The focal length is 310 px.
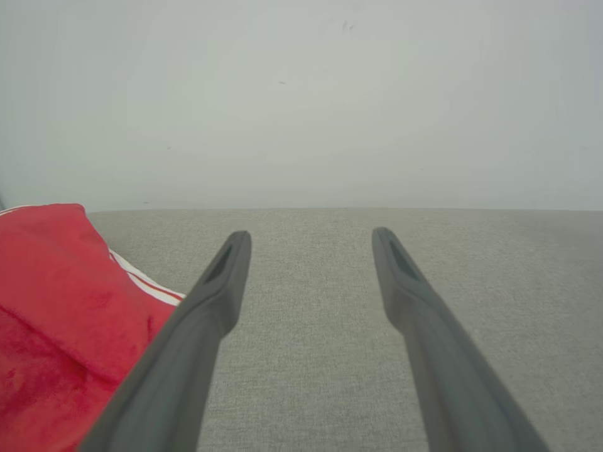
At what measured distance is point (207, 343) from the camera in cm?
7.5

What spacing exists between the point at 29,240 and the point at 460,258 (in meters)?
0.400

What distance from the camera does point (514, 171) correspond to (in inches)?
24.14

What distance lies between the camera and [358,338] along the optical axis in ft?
0.796

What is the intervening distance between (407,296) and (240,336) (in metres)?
0.200

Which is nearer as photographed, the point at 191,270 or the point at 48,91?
the point at 191,270

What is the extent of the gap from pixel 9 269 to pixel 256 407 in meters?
0.202

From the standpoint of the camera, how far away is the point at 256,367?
0.224 metres

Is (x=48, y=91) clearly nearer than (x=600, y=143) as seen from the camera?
Yes

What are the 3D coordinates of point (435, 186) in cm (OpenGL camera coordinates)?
(28.0, 8.3, -62.4)

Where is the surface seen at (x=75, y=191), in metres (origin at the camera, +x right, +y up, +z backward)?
(-0.431, 0.066, -0.608)

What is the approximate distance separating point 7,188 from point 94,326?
1.913 feet

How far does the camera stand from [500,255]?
1.122ft

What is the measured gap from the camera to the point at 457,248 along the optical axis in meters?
0.354

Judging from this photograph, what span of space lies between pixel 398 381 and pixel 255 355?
10.4cm

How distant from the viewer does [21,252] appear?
0.239 metres

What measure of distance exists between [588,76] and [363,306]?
66.0 cm

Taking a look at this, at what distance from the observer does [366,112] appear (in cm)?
54.7

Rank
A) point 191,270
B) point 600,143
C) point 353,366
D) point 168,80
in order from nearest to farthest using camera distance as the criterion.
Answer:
1. point 353,366
2. point 191,270
3. point 168,80
4. point 600,143

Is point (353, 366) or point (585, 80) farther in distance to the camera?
point (585, 80)

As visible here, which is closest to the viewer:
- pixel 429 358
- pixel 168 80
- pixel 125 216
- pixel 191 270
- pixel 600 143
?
pixel 429 358

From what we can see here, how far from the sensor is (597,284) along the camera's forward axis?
0.973ft

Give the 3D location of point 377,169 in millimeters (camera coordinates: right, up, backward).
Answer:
(150, 113, -601)
